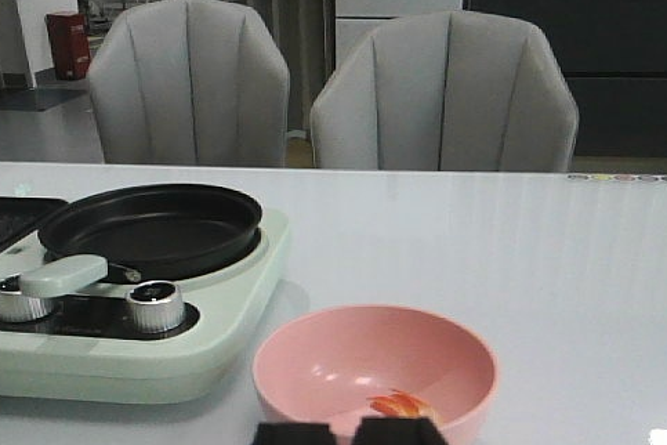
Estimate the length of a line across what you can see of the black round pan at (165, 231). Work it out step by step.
Real span: about 15.7 cm
Opposite edges: (40, 239), (257, 227)
Span in pixels = sqrt((257 - 40)^2 + (239 - 227)^2) = 217 px
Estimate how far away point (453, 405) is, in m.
0.389
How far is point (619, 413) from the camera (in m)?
0.421
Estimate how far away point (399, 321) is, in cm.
42.3
